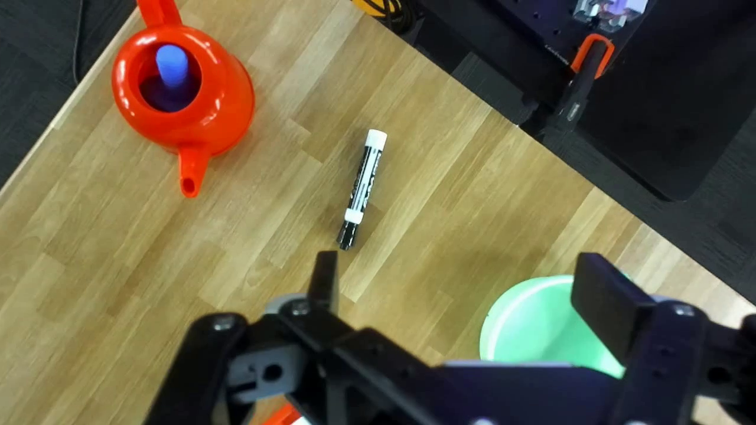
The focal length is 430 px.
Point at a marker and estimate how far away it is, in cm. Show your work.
Position in the image: (361, 186)
Edge pixels: (344, 249), (378, 130)
Size in pixels = √((378 - 344)² + (249 - 130)²) = 124 px
Real size ≈ 12.1 cm
Distance from the camera = focal length × real size / size in pixels = 430 × 12.1 / 124 = 42.0 cm
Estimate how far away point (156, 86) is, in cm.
36.1
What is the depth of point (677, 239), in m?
1.255
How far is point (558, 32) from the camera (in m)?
0.428
